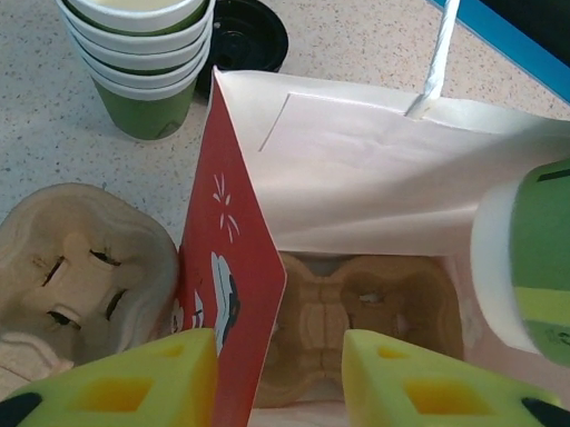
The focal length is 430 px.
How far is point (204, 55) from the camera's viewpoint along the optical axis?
0.275 m

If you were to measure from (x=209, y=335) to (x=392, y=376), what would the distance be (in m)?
0.036

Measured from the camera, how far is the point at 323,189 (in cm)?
18.8

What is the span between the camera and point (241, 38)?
374 millimetres

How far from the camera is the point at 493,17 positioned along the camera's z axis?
523 millimetres

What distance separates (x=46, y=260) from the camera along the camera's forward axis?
0.267 meters

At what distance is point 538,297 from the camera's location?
0.429 ft

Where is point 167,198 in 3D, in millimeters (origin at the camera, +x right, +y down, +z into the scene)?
(-98, -13, 359)

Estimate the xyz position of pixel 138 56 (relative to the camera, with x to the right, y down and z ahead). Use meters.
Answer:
(-0.080, -0.086, 0.231)

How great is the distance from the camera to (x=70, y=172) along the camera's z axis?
345 millimetres

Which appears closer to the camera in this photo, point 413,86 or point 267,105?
point 267,105

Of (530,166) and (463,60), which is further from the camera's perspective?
(463,60)

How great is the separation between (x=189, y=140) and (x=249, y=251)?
11.25 inches

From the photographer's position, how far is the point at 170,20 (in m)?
0.212

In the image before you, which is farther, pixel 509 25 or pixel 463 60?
pixel 509 25

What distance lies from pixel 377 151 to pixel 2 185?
12.19 inches

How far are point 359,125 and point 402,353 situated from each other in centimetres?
7.7

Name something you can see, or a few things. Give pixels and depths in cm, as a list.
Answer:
- loose black lid [245, 32]: 37.9 cm
